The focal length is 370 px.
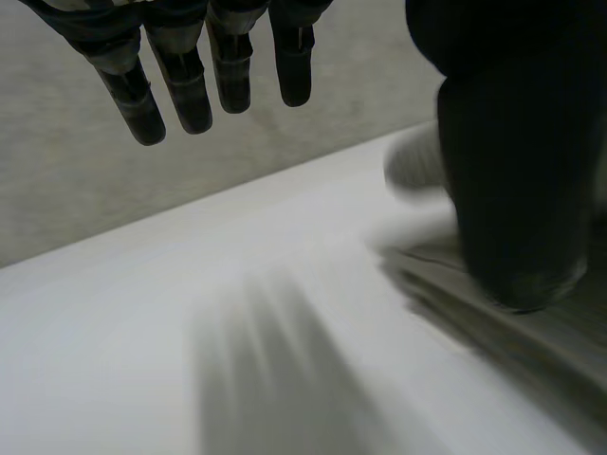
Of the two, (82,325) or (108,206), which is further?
(108,206)

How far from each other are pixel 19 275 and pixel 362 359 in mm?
552

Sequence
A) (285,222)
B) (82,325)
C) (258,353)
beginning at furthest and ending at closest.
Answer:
(285,222) > (82,325) > (258,353)

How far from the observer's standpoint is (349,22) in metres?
0.659

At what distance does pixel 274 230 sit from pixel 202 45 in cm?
36.1

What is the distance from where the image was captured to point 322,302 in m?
0.288

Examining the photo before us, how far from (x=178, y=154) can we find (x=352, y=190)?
0.321 m

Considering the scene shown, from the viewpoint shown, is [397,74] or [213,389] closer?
[213,389]

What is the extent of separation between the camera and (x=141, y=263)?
17.82 inches

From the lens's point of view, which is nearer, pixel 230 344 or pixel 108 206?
pixel 230 344

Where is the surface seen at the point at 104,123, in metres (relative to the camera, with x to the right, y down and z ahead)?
(-0.318, -0.171, 0.590)

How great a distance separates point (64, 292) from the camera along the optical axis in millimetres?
434

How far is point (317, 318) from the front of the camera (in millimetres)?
271

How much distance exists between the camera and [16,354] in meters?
0.330

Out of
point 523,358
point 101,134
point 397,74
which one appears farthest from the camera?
point 397,74

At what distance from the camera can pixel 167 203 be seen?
65.7 centimetres

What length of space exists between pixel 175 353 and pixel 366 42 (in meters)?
0.632

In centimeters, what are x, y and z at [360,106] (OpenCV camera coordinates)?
(10.9, -23.9, 71.6)

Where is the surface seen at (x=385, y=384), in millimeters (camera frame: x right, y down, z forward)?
(45, 85, 205)

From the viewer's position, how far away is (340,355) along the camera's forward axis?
23.3cm

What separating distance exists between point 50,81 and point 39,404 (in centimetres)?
49.1

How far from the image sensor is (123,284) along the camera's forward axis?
1.343ft

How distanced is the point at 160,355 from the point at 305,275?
0.435 ft
